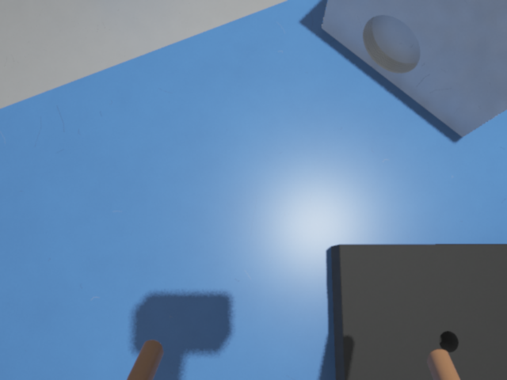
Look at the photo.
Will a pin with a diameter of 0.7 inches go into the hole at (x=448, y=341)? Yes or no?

No.

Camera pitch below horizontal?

~77°.

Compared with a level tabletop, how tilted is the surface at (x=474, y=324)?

~0°.

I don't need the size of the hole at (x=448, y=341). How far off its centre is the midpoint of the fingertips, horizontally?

~4.0 inches.

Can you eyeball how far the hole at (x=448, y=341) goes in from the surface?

~0.7 inches.

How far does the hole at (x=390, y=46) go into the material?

~0.5 inches.

